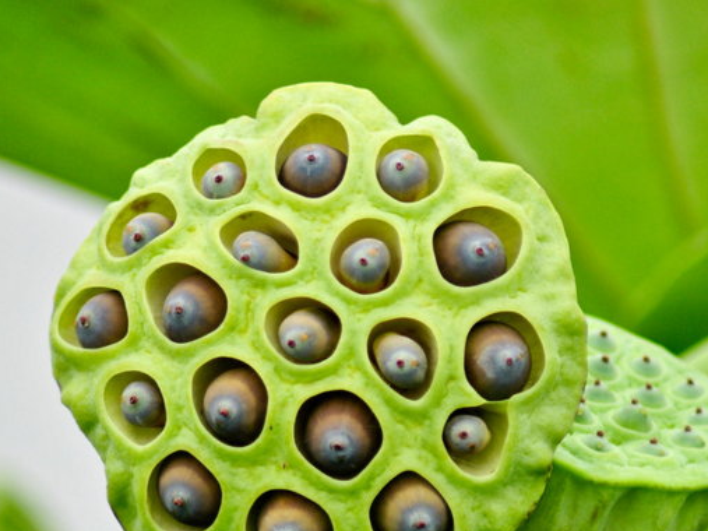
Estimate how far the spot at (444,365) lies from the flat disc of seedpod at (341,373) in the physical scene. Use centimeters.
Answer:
1.9 centimetres
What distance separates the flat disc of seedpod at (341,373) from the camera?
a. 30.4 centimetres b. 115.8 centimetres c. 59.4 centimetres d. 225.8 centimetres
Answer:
a
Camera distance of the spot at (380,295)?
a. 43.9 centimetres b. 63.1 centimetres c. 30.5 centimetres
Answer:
c
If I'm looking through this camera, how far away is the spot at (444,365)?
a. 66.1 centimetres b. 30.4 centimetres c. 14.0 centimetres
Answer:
b
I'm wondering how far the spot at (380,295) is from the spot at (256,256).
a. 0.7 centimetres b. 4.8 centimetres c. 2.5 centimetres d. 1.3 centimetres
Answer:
c
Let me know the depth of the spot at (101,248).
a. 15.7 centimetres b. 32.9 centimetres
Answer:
b
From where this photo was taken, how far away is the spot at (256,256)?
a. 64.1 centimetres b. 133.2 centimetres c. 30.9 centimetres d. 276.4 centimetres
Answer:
c
